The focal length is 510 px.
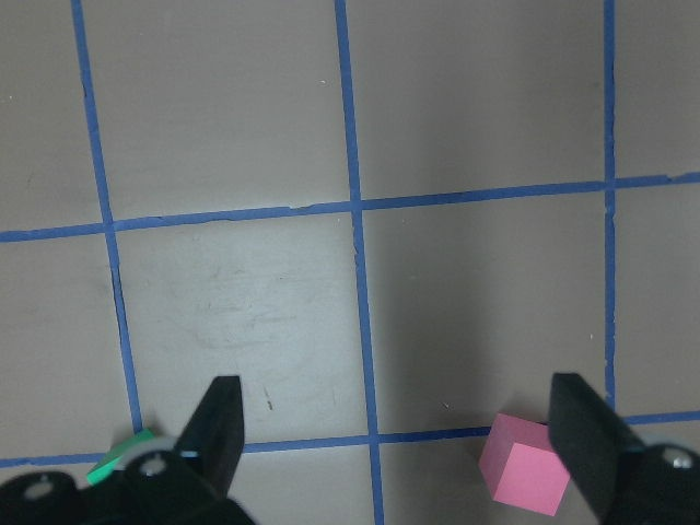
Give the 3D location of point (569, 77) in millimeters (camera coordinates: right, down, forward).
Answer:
(189, -165, 458)

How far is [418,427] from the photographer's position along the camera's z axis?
20.18 inches

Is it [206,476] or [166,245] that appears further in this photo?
[166,245]

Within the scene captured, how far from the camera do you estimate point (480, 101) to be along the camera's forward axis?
46.2 cm

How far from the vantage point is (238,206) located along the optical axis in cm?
47.8

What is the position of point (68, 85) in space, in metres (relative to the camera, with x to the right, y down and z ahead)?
(-0.263, -0.158, 0.461)

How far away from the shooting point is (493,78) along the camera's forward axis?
0.459 metres

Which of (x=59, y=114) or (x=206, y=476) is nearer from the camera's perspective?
(x=206, y=476)

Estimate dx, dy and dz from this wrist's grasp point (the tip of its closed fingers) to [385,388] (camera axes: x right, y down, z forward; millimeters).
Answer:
(15, 88, 347)

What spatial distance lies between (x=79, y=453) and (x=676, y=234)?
625 mm

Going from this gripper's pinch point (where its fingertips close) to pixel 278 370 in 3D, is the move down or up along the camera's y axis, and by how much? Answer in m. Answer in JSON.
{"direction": "down", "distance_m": 0.069}

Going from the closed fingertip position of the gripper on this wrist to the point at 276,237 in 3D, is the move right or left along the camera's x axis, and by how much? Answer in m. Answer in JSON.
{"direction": "left", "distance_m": 0.089}

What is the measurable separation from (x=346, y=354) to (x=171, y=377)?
0.175 metres

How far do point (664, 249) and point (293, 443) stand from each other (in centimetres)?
40.6

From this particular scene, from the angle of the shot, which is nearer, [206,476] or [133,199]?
[206,476]

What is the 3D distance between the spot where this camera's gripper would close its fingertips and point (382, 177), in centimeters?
33.5

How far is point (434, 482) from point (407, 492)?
30 millimetres

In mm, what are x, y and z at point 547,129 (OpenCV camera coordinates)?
(172, -119, 465)

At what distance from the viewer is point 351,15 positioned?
45.1 centimetres

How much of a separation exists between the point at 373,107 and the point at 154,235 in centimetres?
23.7

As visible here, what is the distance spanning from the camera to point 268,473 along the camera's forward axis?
0.522m

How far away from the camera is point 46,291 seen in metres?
0.492

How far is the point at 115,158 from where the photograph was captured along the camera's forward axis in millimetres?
471

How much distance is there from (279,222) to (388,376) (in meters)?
0.184

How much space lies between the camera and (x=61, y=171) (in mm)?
473
